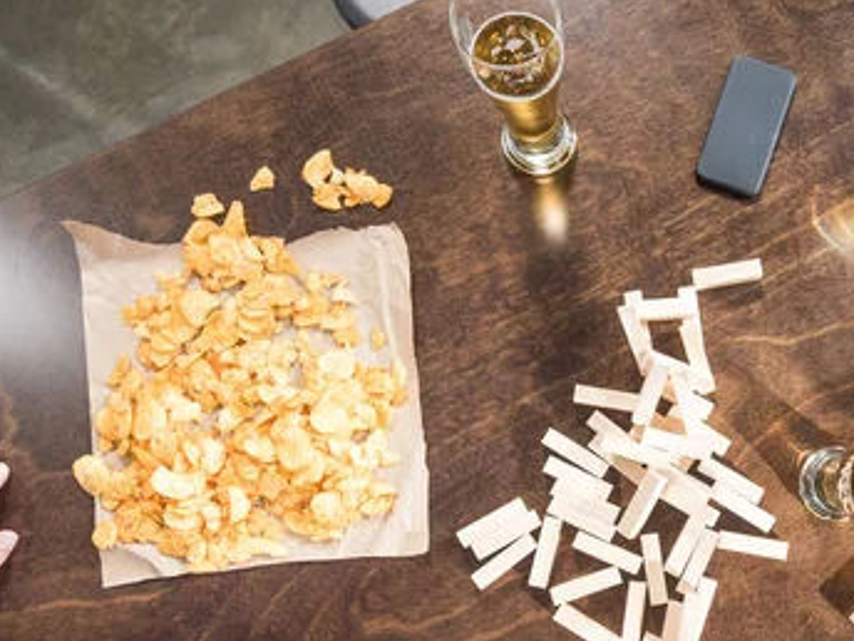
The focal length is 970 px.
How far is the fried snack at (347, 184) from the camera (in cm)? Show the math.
Edges: (305, 160), (386, 206)
Real size across the view: about 14.8 cm
Size in the image = sqrt((386 - 305)^2 + (206 - 160)^2) = 93 px
Depth = focal length * real size / size in the image = 970 * 14.8 / 93 = 154.4 cm
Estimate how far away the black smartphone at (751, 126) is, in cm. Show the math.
Edges: (768, 62), (724, 194)
Real size across the view: about 21.5 cm
Size in the image = sqrt((768 - 724)^2 + (194 - 62)^2) = 139 px
Depth = focal length * real size / size in the image = 970 * 21.5 / 139 = 150.0 cm
